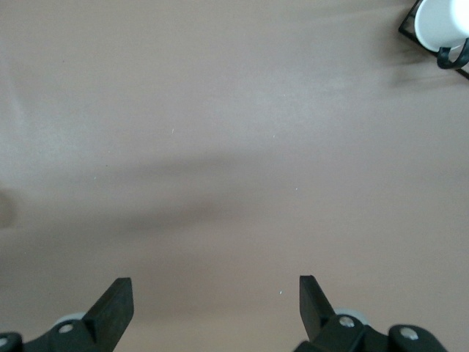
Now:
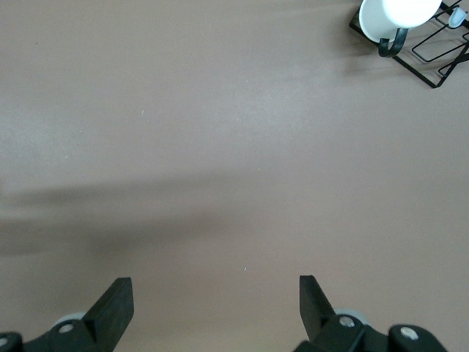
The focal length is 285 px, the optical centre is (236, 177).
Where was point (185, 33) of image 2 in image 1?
[217, 44]
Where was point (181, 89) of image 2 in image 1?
[213, 104]
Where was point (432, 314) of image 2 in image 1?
out of view
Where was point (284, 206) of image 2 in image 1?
[323, 226]
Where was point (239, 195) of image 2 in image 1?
[275, 215]
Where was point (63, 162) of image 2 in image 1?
[92, 181]
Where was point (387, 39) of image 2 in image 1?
[447, 49]
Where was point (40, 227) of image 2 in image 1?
[71, 247]
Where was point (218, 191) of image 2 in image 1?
[252, 211]
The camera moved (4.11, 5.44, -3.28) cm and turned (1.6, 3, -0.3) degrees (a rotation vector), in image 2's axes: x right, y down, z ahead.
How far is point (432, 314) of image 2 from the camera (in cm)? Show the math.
In image 1: out of view, so can't triangulate
Estimated depth ~ 64.6 cm
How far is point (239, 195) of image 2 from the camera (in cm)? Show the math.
In image 1: (275, 215)
Lens distortion: small
Corrected for the turn = (275, 215) rotated by (-1.6, -3, 0.3) degrees = (260, 223)
Disparity in y = 223 - 195 = 28 px
Pixels from centre = 223 - 177 = 46 px
Depth = (focal length * move down - pixels from centre * move ahead) / disparity = (285 * 5.44 - 46 * (-3.28)) / 28 = (1550.4 - (-150.88)) / 28 = 1701.28 / 28 = 60.8 cm
